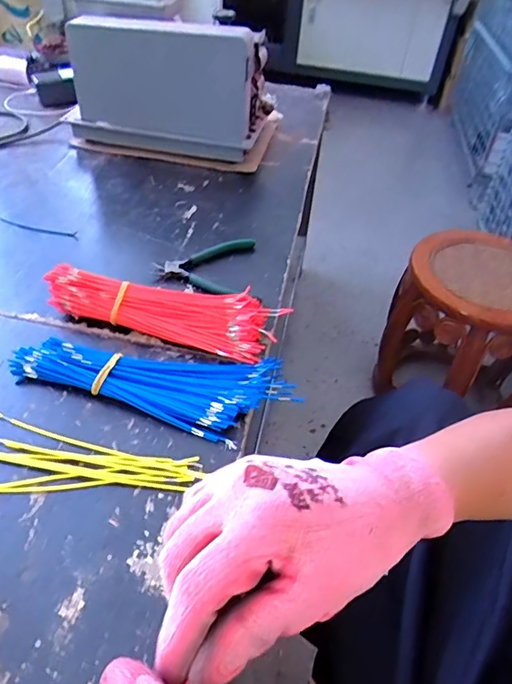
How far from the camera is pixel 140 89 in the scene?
806mm

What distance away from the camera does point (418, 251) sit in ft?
3.638

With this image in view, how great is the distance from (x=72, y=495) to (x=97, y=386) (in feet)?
0.358

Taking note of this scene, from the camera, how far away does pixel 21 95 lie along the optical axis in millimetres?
1011

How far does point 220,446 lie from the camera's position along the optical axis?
46.4 centimetres

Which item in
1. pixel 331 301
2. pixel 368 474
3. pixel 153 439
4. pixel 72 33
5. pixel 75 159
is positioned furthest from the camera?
pixel 331 301

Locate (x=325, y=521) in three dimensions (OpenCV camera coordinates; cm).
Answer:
(2.9, 7.4, 20.3)

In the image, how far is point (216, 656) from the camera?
19.3cm

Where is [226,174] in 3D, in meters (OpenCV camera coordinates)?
(-0.051, -0.291, 0.858)

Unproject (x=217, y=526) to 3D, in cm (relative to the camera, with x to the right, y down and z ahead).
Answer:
(-1.6, 7.7, 20.6)

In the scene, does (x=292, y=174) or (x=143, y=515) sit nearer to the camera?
(x=143, y=515)

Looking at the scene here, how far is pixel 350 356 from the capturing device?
4.391ft

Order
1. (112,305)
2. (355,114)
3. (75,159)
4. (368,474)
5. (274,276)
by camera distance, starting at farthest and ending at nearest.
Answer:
(355,114) > (75,159) > (274,276) > (112,305) > (368,474)

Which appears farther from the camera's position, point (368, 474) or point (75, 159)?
point (75, 159)

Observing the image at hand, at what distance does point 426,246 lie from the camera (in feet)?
3.604

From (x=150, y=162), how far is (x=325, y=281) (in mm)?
765

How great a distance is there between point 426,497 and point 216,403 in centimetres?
27.3

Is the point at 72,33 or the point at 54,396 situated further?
the point at 72,33

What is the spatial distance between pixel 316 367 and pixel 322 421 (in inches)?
6.59

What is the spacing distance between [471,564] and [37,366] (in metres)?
0.447

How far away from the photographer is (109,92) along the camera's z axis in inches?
32.09

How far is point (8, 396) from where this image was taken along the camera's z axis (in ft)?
1.617

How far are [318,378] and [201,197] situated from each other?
625 mm
